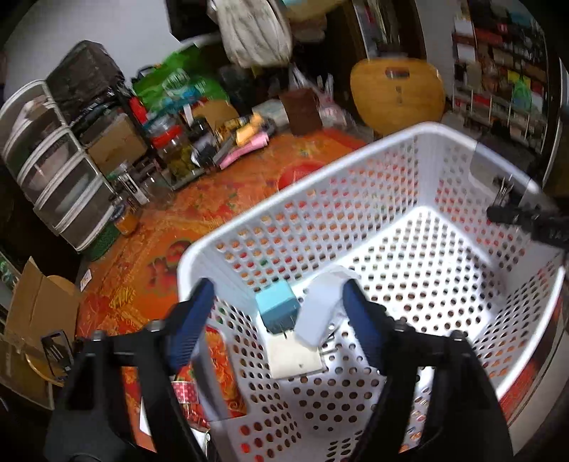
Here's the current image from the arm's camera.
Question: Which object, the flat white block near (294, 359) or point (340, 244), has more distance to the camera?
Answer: Point (340, 244)

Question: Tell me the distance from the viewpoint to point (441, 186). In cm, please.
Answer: 21.3cm

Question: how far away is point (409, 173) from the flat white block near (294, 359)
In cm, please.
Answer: 24.0cm

